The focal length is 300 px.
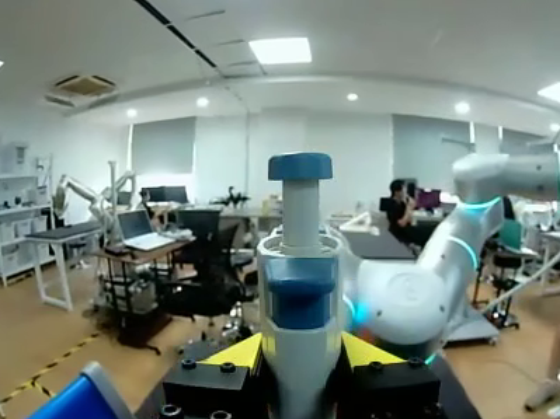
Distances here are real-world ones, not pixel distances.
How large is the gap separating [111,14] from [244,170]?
390.2 cm

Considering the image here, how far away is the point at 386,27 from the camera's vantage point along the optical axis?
219.5 centimetres

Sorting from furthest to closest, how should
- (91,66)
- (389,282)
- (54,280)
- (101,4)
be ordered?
(54,280), (91,66), (101,4), (389,282)

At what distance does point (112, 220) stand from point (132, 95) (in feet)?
7.747

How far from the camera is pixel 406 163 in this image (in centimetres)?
508.4

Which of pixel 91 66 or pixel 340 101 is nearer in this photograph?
pixel 91 66

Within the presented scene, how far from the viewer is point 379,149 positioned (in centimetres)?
511.3

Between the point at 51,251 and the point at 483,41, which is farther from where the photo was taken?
the point at 51,251

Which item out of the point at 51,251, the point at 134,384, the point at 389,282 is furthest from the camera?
the point at 51,251

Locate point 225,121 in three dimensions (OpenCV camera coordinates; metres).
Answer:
(-1.054, -1.689, 5.470)

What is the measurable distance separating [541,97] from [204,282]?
4821 millimetres

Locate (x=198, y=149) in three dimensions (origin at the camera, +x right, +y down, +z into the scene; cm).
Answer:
(-158.2, -117.4, 557.1)

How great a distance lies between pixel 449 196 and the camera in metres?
4.980

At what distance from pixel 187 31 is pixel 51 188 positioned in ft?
11.025

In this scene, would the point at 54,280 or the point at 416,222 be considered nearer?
the point at 54,280

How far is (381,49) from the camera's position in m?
2.704

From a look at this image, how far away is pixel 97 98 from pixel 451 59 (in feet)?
16.204

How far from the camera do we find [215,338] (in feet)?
6.915

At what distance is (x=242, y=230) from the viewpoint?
4.157 metres

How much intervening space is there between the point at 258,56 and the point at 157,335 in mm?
2920

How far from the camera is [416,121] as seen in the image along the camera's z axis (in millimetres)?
5002

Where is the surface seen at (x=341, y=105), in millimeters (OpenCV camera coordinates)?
(1036, -1792, 4831)

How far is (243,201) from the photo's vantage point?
4.732 metres
